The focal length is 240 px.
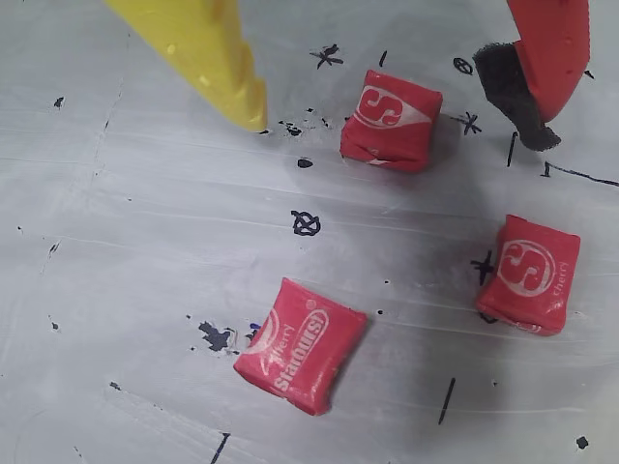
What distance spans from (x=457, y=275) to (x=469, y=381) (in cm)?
4.9

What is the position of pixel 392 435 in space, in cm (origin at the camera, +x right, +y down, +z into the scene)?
(4.0, 9.1, 10.6)

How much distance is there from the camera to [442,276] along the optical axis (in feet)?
0.387

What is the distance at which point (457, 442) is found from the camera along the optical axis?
0.105 metres

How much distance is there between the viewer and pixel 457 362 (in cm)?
11.1

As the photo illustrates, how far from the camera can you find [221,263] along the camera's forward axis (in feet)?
0.393

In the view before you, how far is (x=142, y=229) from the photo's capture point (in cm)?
12.3

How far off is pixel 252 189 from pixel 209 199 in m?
0.023

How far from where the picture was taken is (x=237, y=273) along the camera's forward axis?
0.119 metres

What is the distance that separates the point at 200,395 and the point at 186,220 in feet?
0.273

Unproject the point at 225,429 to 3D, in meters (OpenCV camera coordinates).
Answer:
(-0.034, 0.089, 0.107)

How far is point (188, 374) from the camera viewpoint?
11.1cm

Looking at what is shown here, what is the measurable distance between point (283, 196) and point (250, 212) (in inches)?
0.76

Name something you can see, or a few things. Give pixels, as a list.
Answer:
- red candy [392,118]

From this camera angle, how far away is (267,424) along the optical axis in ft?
0.351
